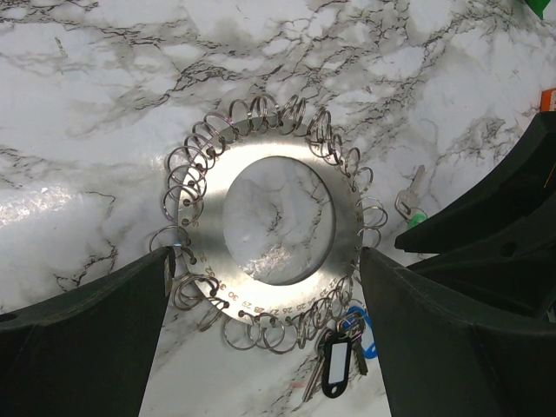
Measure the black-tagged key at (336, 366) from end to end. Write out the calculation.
Real span ≈ 4.8 cm
Opposite edges: (334, 397), (339, 332)
Span in the image = sqrt((339 - 334)^2 + (397 - 332)^2) = 65 px
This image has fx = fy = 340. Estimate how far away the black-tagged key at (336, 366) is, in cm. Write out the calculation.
Depth = focal length * real span / span in the image = 340 * 4.8 / 65 = 25.1 cm
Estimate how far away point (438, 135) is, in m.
0.318
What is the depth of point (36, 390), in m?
0.068
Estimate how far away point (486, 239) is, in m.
0.182
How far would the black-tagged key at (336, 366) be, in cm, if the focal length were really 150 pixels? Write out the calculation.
Depth = focal length * real span / span in the image = 150 * 4.8 / 65 = 11.1 cm
